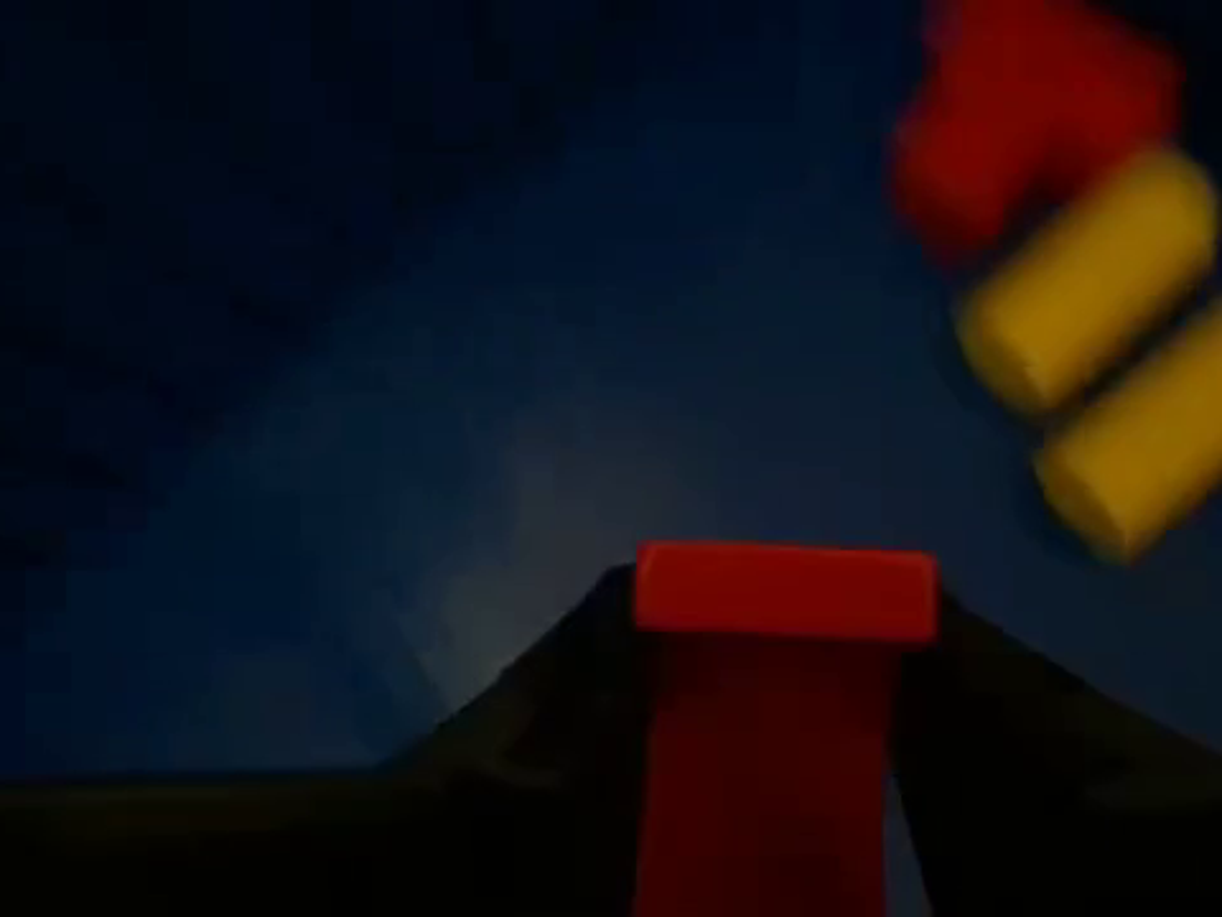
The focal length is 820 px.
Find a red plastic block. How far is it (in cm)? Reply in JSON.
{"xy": [765, 589], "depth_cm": 7.8}
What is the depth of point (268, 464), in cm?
24.3
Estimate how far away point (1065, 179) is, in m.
0.217
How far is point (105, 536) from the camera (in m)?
0.244
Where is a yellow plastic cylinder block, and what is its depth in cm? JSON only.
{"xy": [1111, 263], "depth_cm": 19.8}
